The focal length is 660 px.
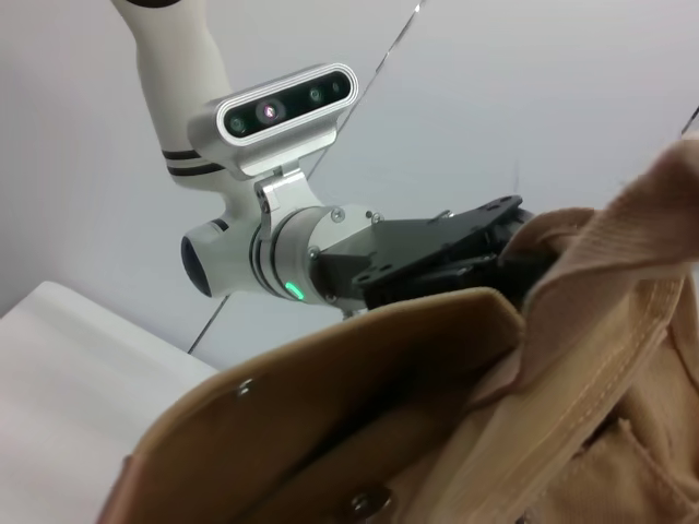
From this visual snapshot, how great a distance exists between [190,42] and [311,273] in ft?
0.680

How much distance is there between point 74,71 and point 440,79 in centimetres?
43.6

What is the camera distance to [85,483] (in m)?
0.439

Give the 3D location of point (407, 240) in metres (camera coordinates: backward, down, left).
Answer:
(-0.260, -0.009, -0.020)

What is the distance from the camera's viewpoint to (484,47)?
0.855 metres

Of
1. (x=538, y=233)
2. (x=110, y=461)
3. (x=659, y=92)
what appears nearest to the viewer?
(x=538, y=233)

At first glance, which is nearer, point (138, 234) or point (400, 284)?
point (400, 284)

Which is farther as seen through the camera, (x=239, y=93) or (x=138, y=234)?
(x=138, y=234)

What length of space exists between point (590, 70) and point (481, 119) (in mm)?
164

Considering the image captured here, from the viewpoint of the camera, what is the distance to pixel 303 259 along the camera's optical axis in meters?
0.314

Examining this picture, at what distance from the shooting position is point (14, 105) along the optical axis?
739 millimetres

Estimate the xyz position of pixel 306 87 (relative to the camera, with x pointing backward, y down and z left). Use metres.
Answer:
(-0.337, -0.089, 0.026)

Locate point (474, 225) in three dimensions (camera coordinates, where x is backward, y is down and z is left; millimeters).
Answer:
(-243, -14, -43)

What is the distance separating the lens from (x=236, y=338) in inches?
34.05

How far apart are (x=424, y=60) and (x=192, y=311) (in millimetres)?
432

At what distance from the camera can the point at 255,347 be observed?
0.873 m

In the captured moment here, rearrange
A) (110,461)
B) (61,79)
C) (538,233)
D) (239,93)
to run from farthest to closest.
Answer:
(61,79) → (110,461) → (239,93) → (538,233)

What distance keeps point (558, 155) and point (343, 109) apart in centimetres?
62.5

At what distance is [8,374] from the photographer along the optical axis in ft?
1.660

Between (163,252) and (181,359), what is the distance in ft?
0.434

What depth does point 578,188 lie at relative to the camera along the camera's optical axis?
924 mm

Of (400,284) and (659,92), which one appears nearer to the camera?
(400,284)

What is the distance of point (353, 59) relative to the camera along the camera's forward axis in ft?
2.699
